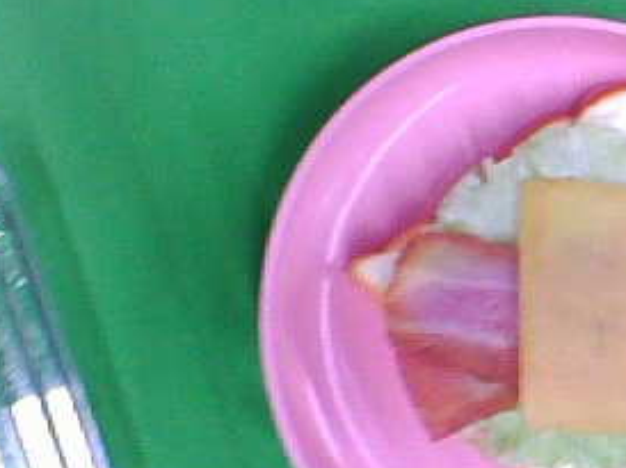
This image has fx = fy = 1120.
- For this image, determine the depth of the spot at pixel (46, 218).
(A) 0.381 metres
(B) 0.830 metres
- A
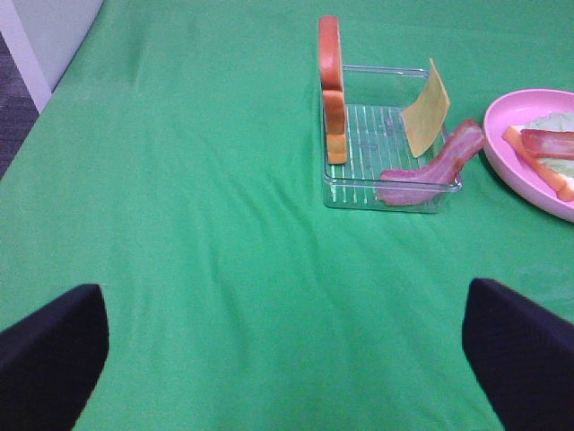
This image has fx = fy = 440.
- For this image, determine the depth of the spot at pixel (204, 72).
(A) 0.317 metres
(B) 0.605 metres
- B
